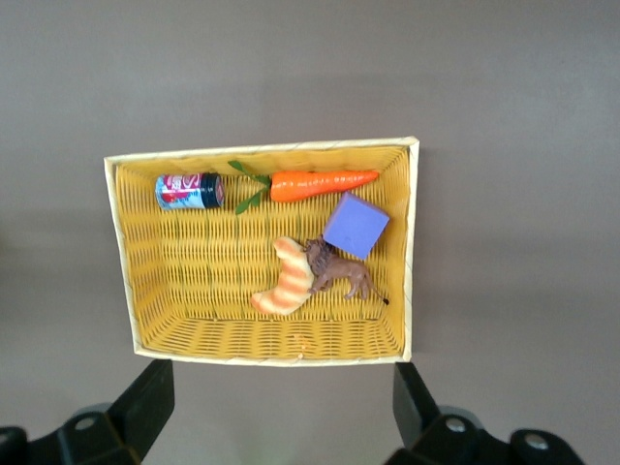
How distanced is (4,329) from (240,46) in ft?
1.940

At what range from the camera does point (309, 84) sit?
491mm

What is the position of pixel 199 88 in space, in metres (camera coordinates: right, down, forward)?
(-0.153, -0.197, 0.505)

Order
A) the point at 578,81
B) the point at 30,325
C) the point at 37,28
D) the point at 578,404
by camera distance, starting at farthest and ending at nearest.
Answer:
the point at 30,325
the point at 578,404
the point at 37,28
the point at 578,81

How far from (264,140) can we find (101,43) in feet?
0.846

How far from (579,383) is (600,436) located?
0.095 m

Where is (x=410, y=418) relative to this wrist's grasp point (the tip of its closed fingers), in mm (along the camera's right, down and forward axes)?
(43, 1, -41)

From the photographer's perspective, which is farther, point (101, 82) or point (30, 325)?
point (30, 325)

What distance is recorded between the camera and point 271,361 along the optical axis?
51.0 cm

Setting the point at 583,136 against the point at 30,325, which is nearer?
the point at 583,136

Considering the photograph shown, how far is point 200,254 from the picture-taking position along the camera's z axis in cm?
55.0

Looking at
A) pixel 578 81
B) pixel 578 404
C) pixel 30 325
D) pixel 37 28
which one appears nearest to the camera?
pixel 578 81

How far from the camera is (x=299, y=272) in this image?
50.8 cm

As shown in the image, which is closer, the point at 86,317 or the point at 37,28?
the point at 37,28

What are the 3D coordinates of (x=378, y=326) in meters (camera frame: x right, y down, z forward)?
(0.094, 0.132, 0.533)

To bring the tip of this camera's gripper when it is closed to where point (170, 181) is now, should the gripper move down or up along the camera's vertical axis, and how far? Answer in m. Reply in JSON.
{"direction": "up", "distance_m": 0.128}

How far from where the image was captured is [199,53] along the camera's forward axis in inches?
19.49

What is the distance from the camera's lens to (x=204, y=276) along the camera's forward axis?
557 mm

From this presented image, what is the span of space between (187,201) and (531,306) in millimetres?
496

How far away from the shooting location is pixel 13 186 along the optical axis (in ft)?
1.830

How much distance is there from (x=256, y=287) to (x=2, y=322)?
1.426 ft

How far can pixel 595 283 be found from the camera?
0.513 metres

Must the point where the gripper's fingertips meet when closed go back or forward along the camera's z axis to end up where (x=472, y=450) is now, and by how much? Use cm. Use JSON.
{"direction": "back", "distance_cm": 6.8}

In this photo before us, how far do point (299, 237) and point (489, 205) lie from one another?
0.262 m

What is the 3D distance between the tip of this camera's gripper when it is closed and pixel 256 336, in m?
0.396

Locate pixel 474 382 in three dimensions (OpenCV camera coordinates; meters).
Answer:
(0.243, 0.223, 0.559)

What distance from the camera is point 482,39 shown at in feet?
1.519
